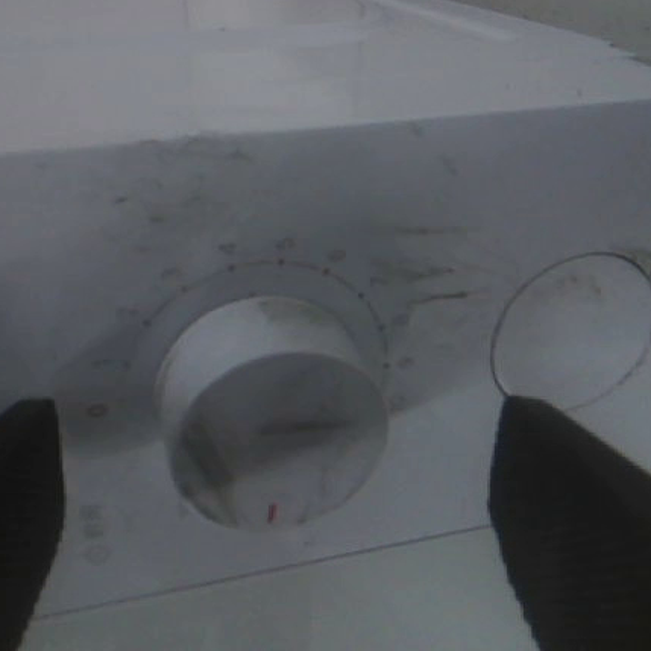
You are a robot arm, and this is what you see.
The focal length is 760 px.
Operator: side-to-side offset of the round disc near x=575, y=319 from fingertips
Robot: 2.3 in right
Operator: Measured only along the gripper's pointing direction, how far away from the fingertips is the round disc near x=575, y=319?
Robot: 1.2 in
